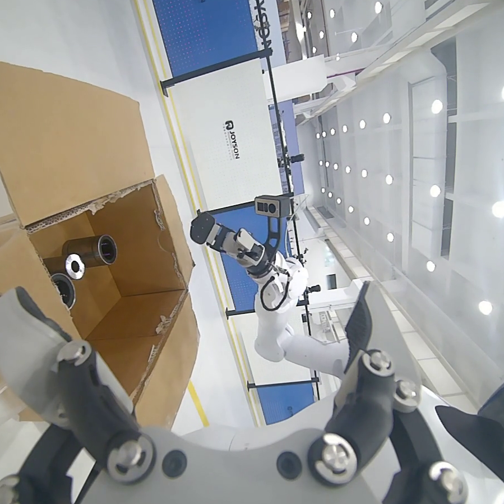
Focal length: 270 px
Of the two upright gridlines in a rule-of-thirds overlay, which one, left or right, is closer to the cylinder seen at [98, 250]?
left
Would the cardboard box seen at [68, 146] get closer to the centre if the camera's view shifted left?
yes
